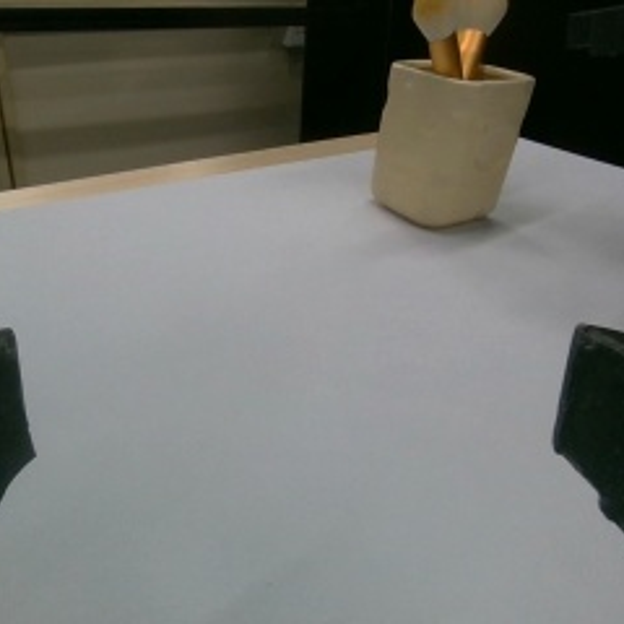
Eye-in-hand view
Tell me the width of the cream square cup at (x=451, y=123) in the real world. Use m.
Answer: My estimate is 0.096 meters.
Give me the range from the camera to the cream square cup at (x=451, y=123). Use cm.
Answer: Around 38.3 centimeters.
